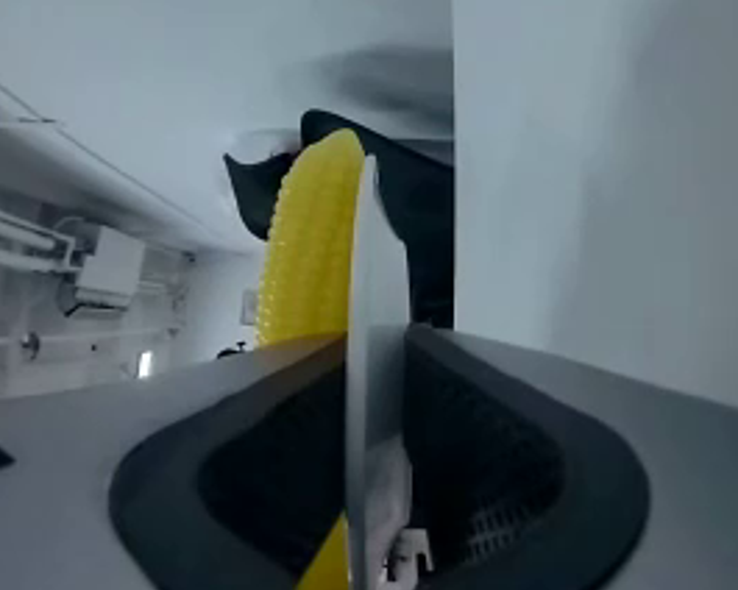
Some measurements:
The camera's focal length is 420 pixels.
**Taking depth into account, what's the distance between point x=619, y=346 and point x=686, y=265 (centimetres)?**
I'd say 4.8 cm.

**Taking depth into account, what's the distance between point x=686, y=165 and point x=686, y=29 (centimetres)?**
I'd say 4.6 cm.

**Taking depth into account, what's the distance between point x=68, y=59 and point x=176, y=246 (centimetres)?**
I'd say 431.6 cm.

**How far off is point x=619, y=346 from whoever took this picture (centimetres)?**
Roughly 15.7 cm.

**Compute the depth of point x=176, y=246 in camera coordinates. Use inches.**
Looks like 197.0 in.

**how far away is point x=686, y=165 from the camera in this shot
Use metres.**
Somewhere near 0.111 m.

